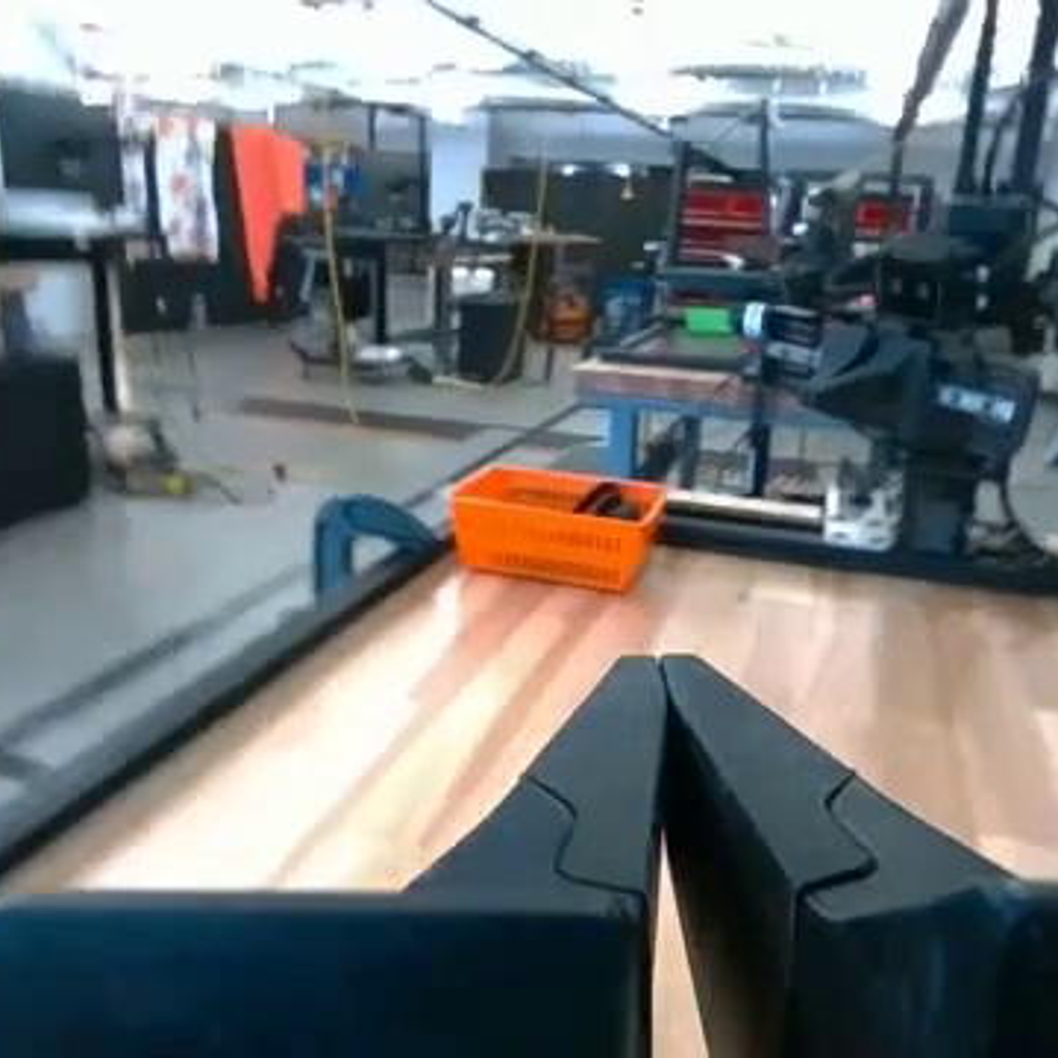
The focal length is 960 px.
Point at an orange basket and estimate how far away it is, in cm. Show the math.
Location: (524, 539)
Edges: (454, 514), (655, 540)
Size in pixels = sqrt((655 - 454)^2 + (540 - 514)^2) = 203 px
True size: about 14.5 cm
Depth = focal length * true size / size in pixels = 960 * 14.5 / 203 = 68.6 cm
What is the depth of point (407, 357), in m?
5.756
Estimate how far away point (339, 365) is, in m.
5.829
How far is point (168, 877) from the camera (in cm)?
36.6
